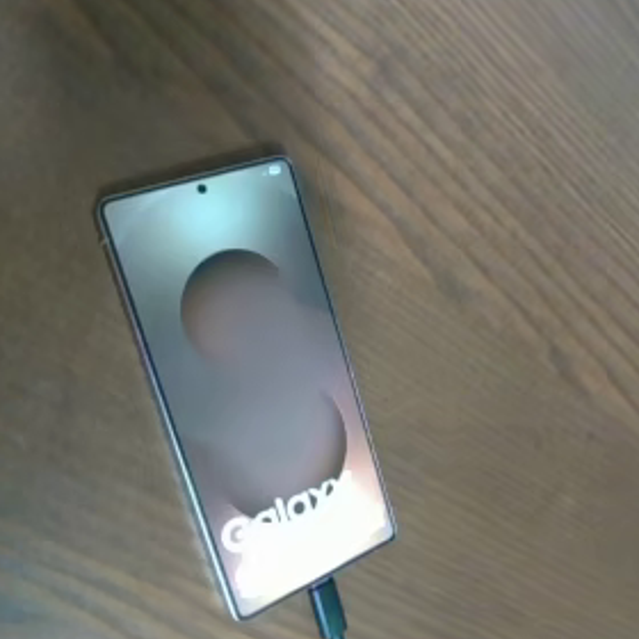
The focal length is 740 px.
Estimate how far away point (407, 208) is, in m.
0.325
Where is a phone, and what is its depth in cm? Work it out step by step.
Location: (206, 233)
Edge pixels: (189, 177), (310, 584)
Apparent size = √((310 - 189)² + (584 - 177)²) = 425 px
True size ≈ 16.0 cm
Depth = focal length × true size / apparent size = 740 × 16.0 / 425 = 27.9 cm
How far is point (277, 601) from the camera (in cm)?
28.5
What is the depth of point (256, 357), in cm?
27.8
